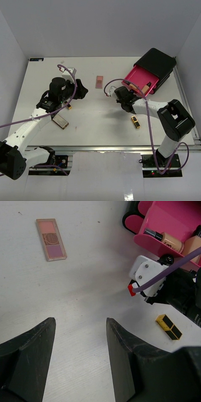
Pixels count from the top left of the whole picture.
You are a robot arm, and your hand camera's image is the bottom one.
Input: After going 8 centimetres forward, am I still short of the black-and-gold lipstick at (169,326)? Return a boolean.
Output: True
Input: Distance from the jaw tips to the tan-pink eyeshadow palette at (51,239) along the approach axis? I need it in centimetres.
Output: About 28 centimetres.
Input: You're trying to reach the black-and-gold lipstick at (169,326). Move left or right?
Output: Right.
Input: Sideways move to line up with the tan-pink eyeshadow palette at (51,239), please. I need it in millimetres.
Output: 78 millimetres left.
